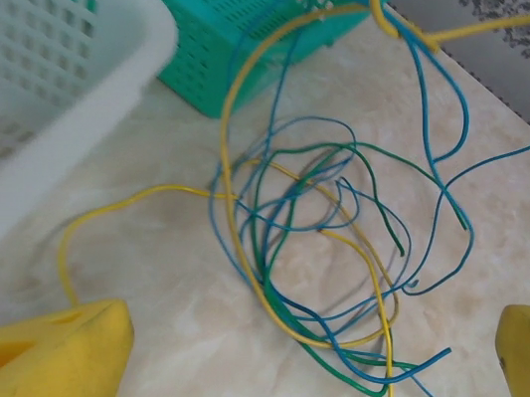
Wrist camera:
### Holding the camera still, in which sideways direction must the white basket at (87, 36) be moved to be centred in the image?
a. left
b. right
b

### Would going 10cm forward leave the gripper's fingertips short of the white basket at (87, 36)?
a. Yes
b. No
a

